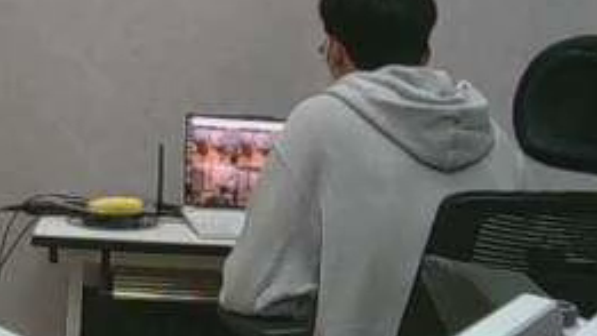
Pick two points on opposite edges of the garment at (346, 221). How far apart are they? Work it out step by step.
Real span ≈ 43.8 cm
Edge pixels: (274, 311), (460, 83)
Span in the image = √((460 - 274)² + (311 - 83)²) = 294 px
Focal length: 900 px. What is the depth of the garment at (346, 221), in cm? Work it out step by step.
Distance from the camera = focal length · real span / span in the image = 900 · 43.8 / 294 = 134.1 cm
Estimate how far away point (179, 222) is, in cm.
198.5
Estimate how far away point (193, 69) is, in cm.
225.5
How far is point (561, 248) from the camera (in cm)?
99.2
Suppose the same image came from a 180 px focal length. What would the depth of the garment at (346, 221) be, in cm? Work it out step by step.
Distance from the camera = focal length · real span / span in the image = 180 · 43.8 / 294 = 26.8 cm
